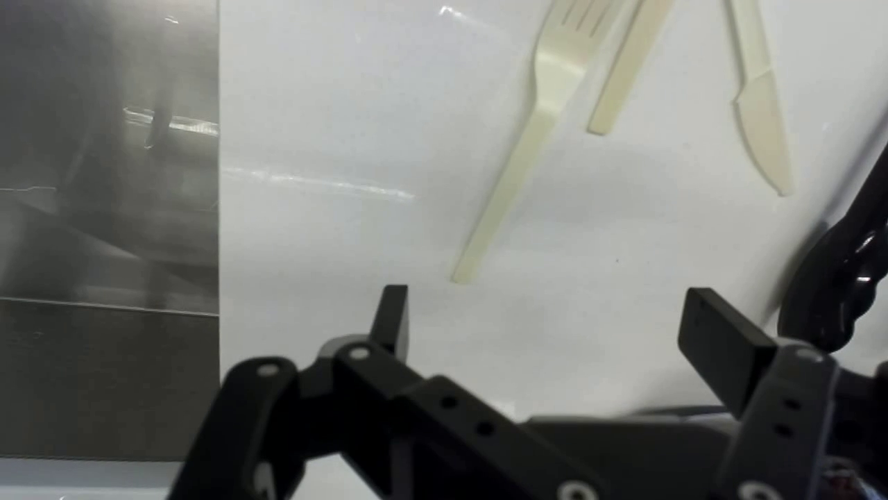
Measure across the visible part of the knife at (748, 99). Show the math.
Real span ≈ 1.9 cm
Edge pixels: (733, 103), (776, 93)
Apparent span = √((776 − 733)² + (103 − 93)²) = 44 px
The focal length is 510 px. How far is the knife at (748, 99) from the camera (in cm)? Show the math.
Distance = focal length × real span / apparent span = 510 × 1.9 / 44 = 22.0 cm
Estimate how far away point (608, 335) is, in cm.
27.4
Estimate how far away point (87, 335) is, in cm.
37.3
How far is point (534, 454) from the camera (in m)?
0.08
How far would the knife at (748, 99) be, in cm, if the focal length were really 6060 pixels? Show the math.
Distance = focal length × real span / apparent span = 6060 × 1.9 / 44 = 261.7 cm
